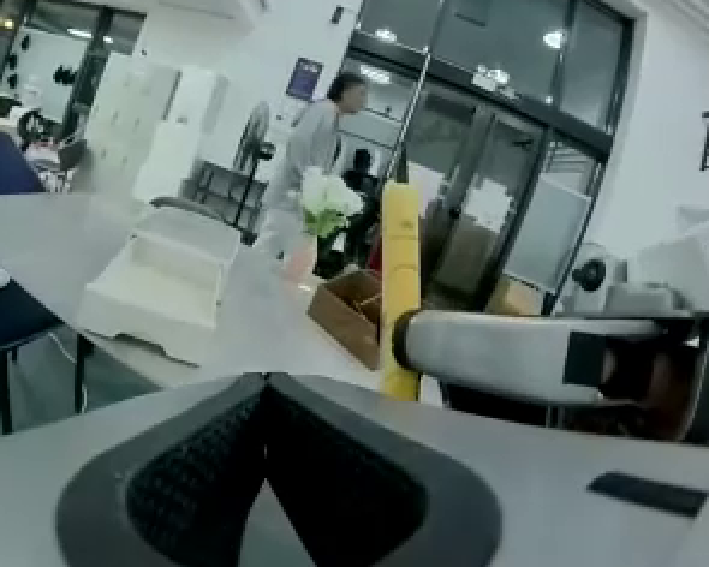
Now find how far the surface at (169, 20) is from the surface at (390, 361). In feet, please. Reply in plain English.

My estimate is 15.3 ft.

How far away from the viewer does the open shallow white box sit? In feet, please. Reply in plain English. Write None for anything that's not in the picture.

It's roughly 1.9 ft from the lens.

